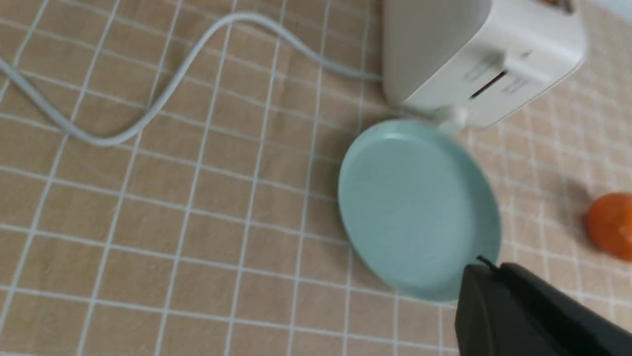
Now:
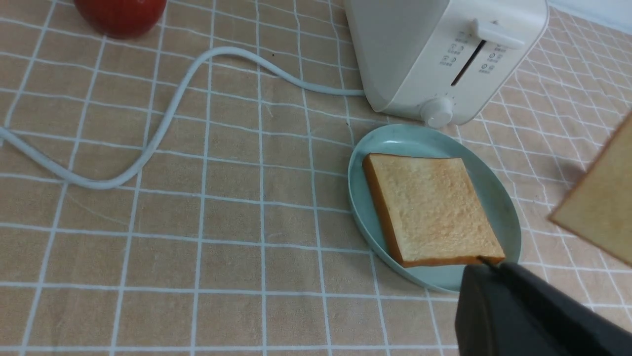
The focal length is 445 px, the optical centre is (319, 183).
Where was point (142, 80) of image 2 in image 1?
[157, 34]
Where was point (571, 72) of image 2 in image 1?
[607, 83]
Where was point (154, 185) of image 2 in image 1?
[153, 147]
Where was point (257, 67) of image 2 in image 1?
[278, 37]
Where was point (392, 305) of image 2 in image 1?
[360, 297]
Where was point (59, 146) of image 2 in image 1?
[64, 94]
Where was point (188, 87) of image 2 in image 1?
[203, 48]
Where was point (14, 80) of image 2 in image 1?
[27, 16]
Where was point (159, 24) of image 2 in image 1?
out of view
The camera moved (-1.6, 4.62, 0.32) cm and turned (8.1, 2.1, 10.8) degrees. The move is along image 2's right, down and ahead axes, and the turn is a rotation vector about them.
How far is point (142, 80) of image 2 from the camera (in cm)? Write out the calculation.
In image 1: (157, 34)
Lens distortion: small
With the camera's turn undone = (157, 34) rotated by (-8.1, -2.1, -10.8) degrees = (125, 133)
Disparity in y = 133 - 80 = 53 px
Pixels from centre = 133 - 183 = -50 px
Depth = (focal length * move down - pixels from centre * move ahead) / disparity = (445 * 4.62 - (-50) * 0.32) / 53 = (2055.9 - (-16)) / 53 = 2071.9 / 53 = 39.1 cm
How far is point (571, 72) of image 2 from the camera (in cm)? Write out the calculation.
In image 1: (607, 83)
Lens distortion: small
With the camera's turn undone = (607, 83) rotated by (-8.1, -2.1, -10.8) degrees = (560, 101)
Disparity in y = 101 - 72 = 29 px
Pixels from centre = 101 - 183 = -82 px
Depth = (focal length * move down - pixels from centre * move ahead) / disparity = (445 * 4.62 - (-82) * 0.32) / 29 = (2055.9 - (-26.24)) / 29 = 2082.14 / 29 = 71.8 cm
